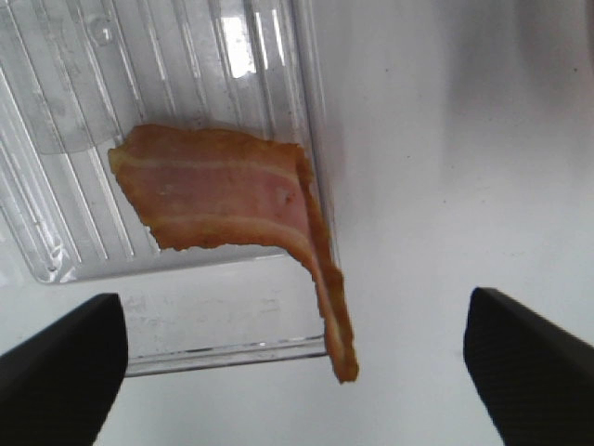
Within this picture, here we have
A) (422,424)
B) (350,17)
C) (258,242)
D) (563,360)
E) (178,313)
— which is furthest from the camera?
(422,424)

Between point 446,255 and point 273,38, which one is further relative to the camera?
point 446,255

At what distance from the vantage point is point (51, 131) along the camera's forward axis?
0.560ft

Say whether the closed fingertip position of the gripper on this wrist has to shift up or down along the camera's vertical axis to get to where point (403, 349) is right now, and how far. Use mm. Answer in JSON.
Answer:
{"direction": "down", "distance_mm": 34}

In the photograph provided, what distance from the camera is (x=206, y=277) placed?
7.61 inches

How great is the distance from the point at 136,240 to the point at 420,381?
0.142m

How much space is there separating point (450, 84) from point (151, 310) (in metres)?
0.152

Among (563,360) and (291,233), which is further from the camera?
(291,233)

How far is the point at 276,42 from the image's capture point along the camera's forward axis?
6.04 inches

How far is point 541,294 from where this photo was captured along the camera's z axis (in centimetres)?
19.2

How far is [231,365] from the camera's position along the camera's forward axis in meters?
0.212

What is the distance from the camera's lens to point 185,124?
0.546 feet

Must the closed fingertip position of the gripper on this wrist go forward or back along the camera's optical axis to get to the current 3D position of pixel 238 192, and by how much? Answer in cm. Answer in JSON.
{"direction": "forward", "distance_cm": 4.7}

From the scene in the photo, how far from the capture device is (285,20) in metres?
0.151

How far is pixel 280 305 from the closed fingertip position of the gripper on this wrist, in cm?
7.9

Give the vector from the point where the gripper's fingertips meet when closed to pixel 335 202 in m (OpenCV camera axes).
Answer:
(0.016, -0.032, 0.057)

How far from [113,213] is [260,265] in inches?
2.42

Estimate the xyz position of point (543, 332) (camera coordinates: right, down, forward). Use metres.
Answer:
(0.050, 0.026, 0.093)

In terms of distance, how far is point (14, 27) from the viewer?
0.156 m

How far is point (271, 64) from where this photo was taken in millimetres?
157

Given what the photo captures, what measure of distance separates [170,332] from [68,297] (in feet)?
0.151

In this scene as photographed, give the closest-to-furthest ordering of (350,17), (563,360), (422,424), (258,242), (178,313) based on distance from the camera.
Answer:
(563,360) → (350,17) → (258,242) → (178,313) → (422,424)

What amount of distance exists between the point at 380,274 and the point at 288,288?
0.039 metres

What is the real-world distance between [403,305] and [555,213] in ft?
0.228

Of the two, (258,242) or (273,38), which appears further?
(258,242)

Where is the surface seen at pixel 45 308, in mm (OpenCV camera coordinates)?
(-109, 46, 202)

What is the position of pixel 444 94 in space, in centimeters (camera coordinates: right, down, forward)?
(5.2, -3.8, 16.0)
